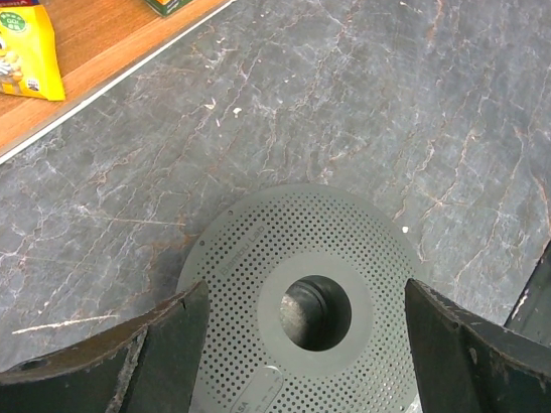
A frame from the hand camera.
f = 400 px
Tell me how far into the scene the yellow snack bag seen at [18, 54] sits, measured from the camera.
288 mm
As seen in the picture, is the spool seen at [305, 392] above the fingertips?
No
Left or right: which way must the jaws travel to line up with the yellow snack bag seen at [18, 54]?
Left
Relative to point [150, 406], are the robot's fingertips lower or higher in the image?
Higher
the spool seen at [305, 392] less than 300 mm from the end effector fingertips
Yes
